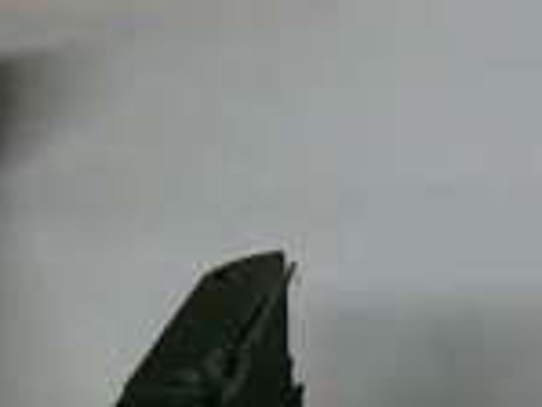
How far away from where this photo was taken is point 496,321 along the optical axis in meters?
0.123

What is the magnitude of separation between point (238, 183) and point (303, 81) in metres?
0.029

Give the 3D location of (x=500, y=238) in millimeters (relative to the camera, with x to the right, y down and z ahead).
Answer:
(40, 6, 133)

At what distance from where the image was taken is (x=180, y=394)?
0.071 meters

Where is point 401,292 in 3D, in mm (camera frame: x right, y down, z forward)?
(23, 15, 134)

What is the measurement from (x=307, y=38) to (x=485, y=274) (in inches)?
3.17

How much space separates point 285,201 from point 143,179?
36 mm

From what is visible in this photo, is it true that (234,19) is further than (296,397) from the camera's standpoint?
Yes

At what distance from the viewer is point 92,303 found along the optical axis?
6.29 inches

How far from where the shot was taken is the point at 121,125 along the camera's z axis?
0.630ft

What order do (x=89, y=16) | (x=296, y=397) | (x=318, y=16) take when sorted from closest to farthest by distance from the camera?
(x=296, y=397), (x=318, y=16), (x=89, y=16)

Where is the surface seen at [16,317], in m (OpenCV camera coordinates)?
(-0.049, 0.023, 0.165)

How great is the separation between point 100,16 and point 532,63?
12.1 centimetres

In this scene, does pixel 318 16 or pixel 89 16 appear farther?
pixel 89 16

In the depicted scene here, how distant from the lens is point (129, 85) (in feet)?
0.657

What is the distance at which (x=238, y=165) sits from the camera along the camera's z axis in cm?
16.9

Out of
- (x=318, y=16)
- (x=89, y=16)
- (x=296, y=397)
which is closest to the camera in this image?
(x=296, y=397)

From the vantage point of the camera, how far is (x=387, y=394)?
123mm

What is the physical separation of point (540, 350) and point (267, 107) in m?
0.085

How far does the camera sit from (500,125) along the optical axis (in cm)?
14.9

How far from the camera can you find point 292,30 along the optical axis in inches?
7.51

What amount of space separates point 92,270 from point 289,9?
0.079m
